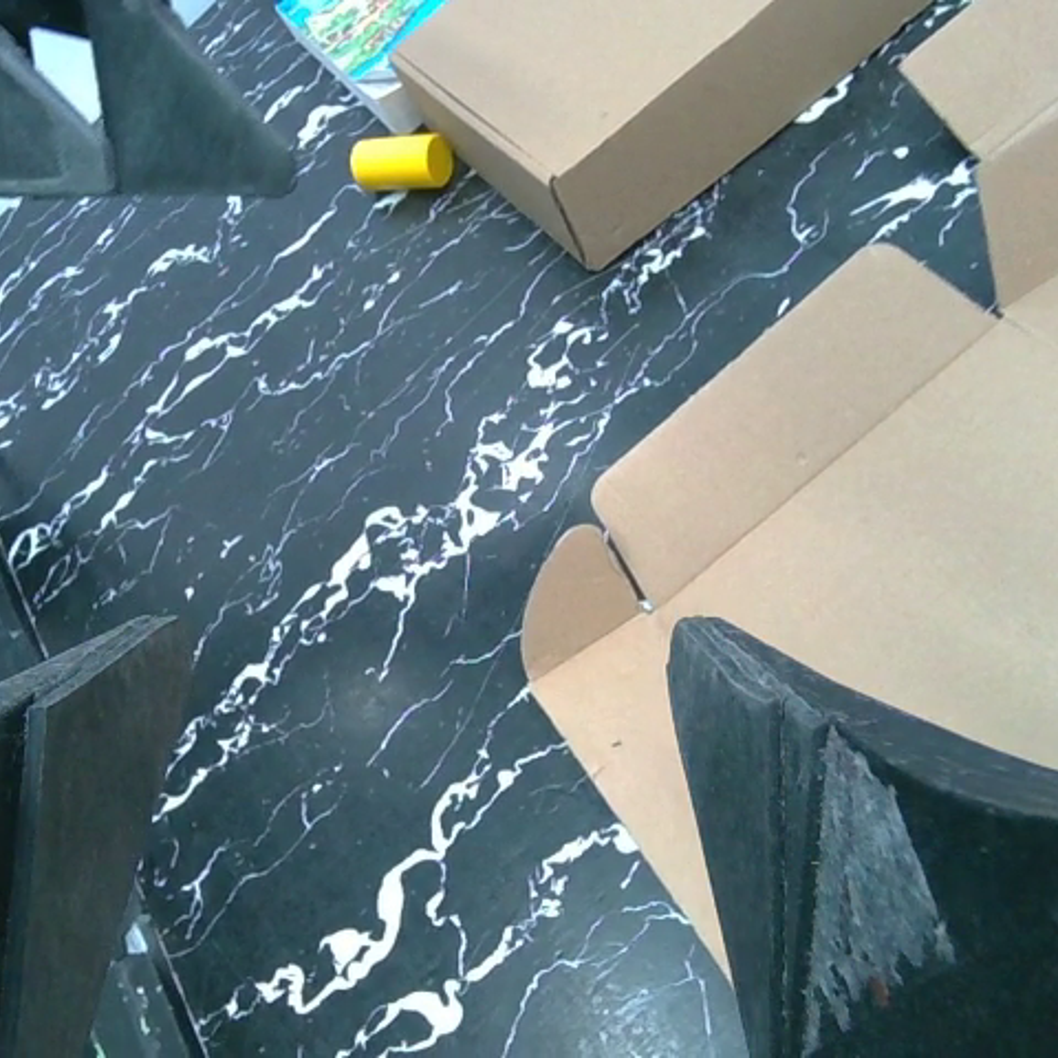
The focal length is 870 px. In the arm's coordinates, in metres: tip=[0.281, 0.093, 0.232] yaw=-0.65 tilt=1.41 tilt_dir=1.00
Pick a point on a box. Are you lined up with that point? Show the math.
Box: at (920, 486)
Where the gripper would land if lowered vertically: (670, 832)
Error right in the image ≈ 0.111 m
Error up in the image ≈ 0.118 m
Image right, in the arm's axes = (cos(yaw), sin(yaw)) = (cos(-0.65), sin(-0.65)) = (0.796, -0.605)
Image up, in the arm's axes = (-sin(yaw), cos(yaw)) = (0.605, 0.796)
Move = error right × image right + error up × image up = 0.111 × (0.796, -0.605) + 0.118 × (0.605, 0.796) = (0.160, 0.027) m
Goal = tip + move = (0.281, 0.093) + (0.160, 0.027) = (0.441, 0.120) m
Distance to move = √(0.160² + 0.027²) = 0.162 m
Lined up (within 0.02 m)? 0.162 ≥ 0.02, so no
